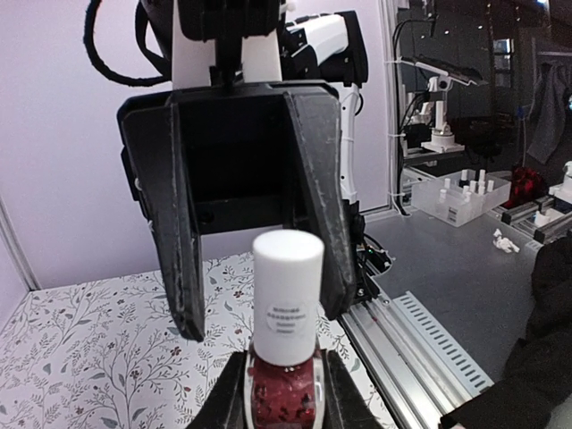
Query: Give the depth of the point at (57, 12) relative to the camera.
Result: 43.8 cm.
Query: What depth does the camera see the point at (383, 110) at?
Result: 69.2 cm.
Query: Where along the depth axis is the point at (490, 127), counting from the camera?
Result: 371.0 cm.
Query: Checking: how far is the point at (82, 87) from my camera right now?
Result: 51.8 cm.
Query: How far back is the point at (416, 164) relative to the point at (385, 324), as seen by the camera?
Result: 75.5 cm.
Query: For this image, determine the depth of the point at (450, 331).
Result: 37.8 cm.
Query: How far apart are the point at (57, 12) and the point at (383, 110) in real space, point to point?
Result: 80.2 cm.
